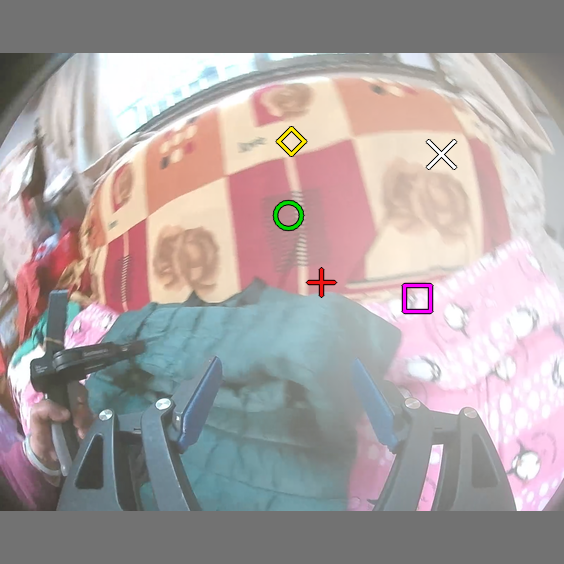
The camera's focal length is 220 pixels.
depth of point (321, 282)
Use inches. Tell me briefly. 13.7 inches, roughly.
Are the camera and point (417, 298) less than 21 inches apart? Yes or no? Yes
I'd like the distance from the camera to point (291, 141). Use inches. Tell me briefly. Maybe 12.4 inches.
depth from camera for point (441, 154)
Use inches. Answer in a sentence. The depth is 9.6 inches.
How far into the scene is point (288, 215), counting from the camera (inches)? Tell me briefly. Maybe 13.7 inches.
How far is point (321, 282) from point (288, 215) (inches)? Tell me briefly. ~4.9 inches
